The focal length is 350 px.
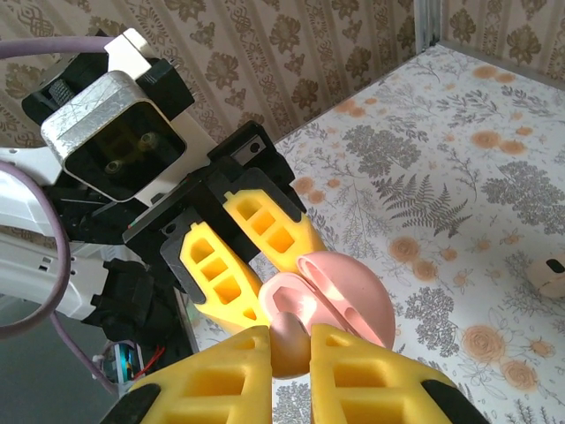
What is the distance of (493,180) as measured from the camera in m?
0.50

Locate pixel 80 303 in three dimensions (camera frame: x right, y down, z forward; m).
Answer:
(-0.232, 0.104, 0.388)

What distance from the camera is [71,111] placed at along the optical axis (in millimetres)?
128

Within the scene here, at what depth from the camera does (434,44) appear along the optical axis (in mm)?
793

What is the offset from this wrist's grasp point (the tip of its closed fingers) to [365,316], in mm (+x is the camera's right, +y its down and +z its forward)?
(26, 0, 24)

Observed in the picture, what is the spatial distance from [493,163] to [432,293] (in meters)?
0.23

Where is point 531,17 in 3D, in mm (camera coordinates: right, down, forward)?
(422, -334, 586)

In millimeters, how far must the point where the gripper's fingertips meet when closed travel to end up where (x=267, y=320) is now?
46

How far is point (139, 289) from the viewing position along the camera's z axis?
0.44 m

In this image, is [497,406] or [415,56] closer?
[497,406]

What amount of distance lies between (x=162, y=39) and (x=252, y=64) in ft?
0.56

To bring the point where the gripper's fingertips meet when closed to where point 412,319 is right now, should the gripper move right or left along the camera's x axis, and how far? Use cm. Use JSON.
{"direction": "right", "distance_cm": 15.6}

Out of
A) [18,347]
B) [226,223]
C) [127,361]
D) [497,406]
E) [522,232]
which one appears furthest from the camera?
[18,347]

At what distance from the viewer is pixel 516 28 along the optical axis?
0.62 metres

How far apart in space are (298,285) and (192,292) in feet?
0.16

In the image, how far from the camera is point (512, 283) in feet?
1.34

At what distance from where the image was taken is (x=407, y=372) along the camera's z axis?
0.07 metres

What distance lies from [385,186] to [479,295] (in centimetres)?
21.6

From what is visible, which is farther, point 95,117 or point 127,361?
point 127,361

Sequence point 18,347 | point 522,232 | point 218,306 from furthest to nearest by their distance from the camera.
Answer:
1. point 18,347
2. point 522,232
3. point 218,306

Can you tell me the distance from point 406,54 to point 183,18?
52.6cm

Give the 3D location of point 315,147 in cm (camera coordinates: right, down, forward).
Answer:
(5.9, -12.6, 67.1)

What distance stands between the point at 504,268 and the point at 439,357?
140 millimetres

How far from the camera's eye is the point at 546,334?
367mm

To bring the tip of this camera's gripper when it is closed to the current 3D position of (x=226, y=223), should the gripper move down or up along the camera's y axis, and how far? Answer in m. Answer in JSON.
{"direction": "up", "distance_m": 0.029}

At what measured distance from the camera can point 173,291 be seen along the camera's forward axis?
535 millimetres

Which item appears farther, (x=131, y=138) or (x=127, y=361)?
(x=127, y=361)
